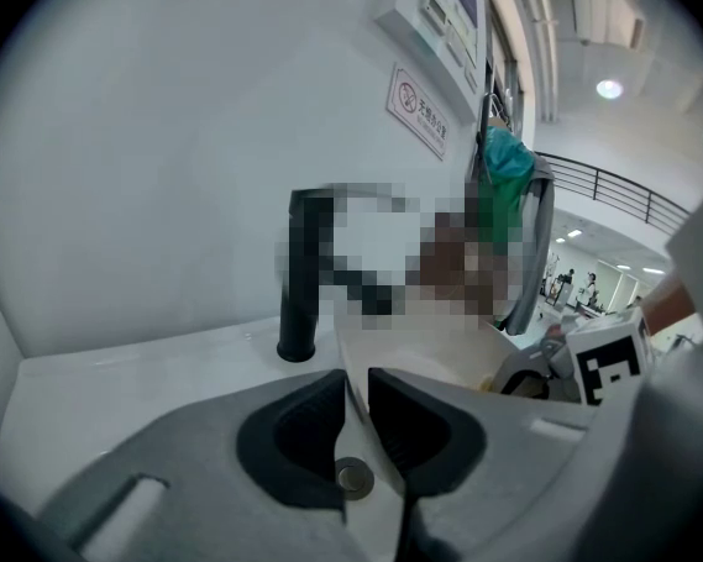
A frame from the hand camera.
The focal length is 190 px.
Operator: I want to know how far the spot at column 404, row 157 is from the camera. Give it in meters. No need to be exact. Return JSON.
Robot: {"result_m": 0.33}
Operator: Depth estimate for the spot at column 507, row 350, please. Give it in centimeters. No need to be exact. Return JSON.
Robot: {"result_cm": 21}
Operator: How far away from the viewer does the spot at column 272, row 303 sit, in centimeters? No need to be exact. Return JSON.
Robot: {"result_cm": 26}
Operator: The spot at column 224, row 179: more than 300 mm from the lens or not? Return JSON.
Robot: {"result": false}
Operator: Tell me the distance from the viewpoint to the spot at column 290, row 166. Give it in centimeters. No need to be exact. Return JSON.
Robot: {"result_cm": 21}
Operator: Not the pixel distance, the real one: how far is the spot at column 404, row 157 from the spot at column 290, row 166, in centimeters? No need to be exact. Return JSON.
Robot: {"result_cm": 25}
